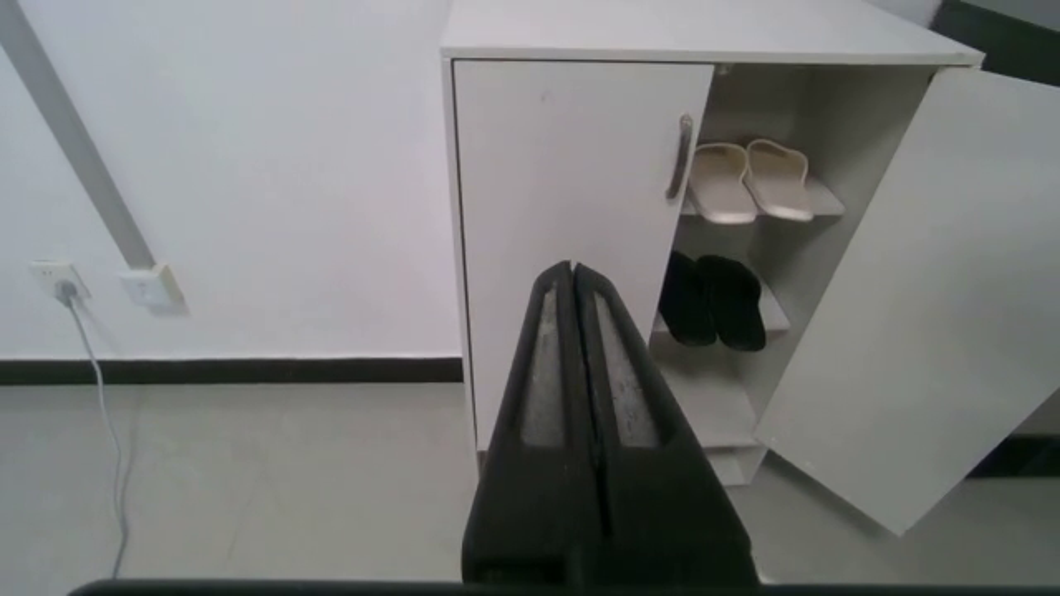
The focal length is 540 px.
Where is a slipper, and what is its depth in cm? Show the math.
Pixel: (731, 282)
Edges: (710, 310), (759, 294)
Span in the image = √((759 − 710)² + (310 − 294)²) = 52 px
Real span ≈ 8.0 cm
Distance = focal length × real span / span in the image = 540 × 8.0 / 52 = 83.1 cm
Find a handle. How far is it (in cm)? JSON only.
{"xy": [686, 118], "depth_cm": 49.9}
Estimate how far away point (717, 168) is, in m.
0.681
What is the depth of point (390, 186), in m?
0.824
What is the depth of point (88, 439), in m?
1.010
